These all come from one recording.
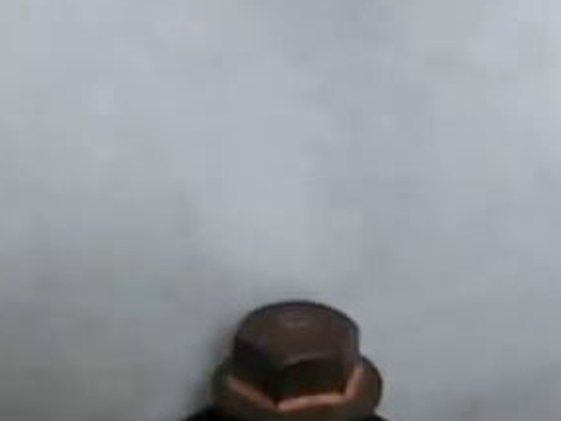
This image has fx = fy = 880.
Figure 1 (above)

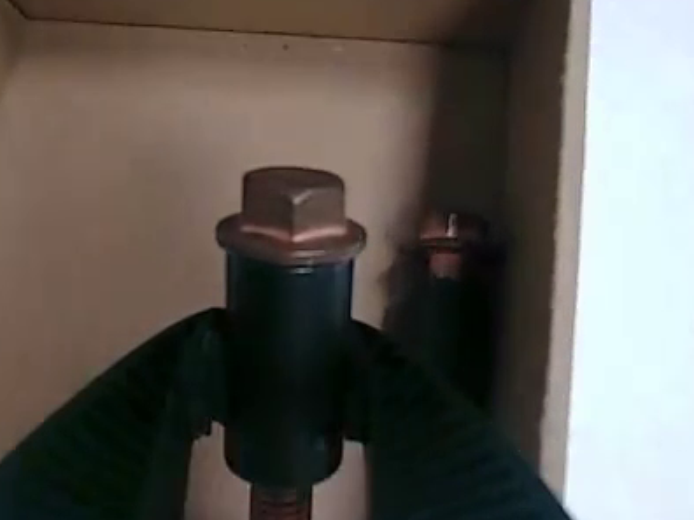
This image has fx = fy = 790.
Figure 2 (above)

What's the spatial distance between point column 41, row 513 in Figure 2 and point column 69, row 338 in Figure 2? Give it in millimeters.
About 116 mm.
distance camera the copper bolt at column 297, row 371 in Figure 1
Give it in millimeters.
About 115 mm.
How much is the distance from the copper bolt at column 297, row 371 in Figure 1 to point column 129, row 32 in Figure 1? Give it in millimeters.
About 49 mm.
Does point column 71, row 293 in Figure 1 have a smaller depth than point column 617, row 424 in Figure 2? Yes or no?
Yes.
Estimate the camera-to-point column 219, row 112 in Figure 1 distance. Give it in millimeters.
About 119 mm.
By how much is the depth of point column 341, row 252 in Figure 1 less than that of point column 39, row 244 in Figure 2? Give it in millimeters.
76 mm.
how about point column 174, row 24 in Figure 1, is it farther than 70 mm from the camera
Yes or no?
Yes.
